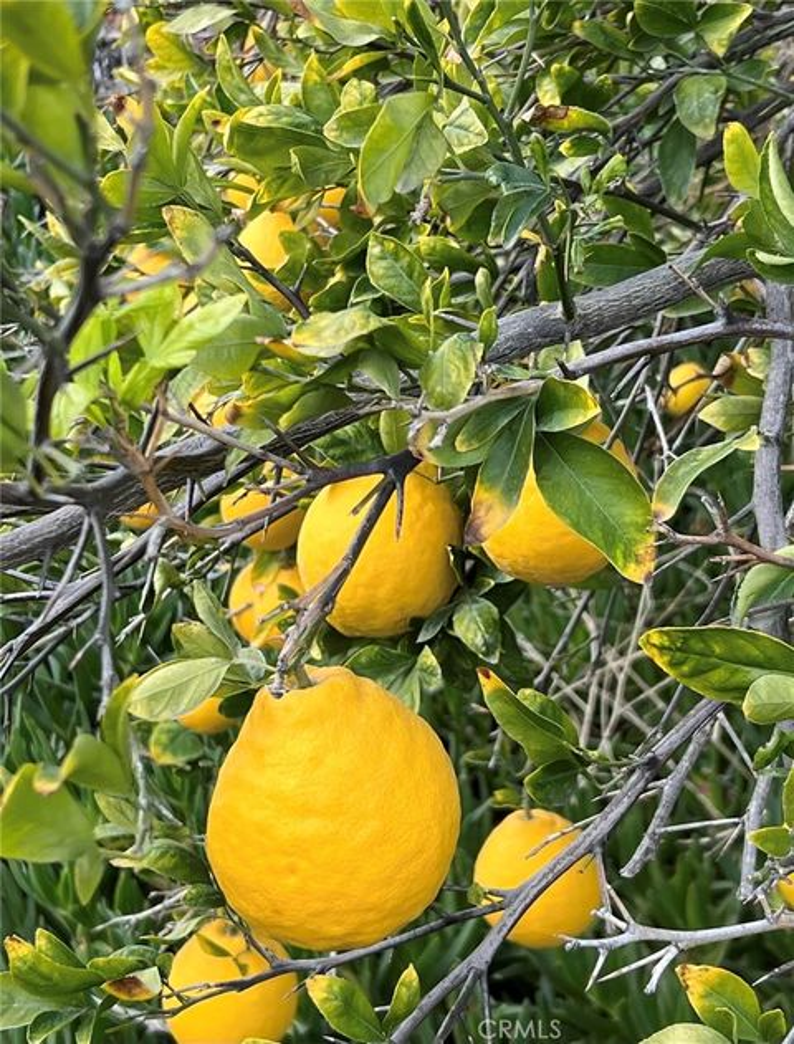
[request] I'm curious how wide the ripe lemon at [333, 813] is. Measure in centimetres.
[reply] 9.1 cm
